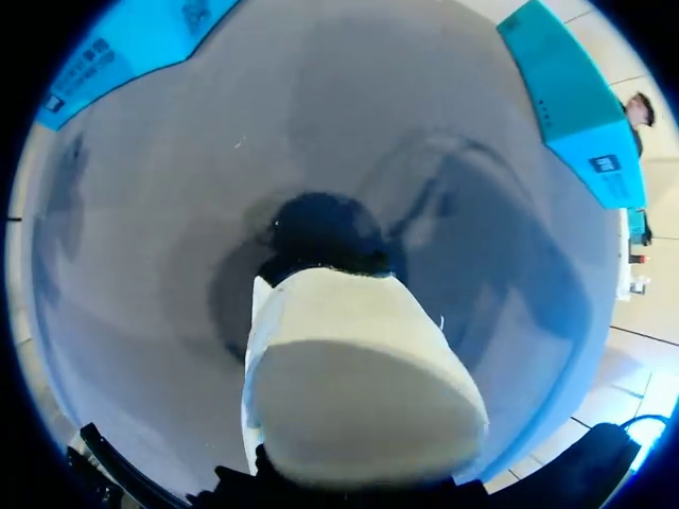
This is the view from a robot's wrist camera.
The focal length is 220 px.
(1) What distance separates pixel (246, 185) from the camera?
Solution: 12.1 cm.
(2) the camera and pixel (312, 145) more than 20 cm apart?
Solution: No.
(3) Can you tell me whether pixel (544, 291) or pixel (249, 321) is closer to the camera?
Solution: Pixel (249, 321).
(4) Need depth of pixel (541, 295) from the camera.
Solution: 18.4 cm.
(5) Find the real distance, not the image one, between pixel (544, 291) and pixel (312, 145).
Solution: 27.5 cm.
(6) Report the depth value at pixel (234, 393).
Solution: 12.7 cm.
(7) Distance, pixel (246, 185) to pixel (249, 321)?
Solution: 8.6 cm.
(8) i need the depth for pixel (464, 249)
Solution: 15.5 cm.
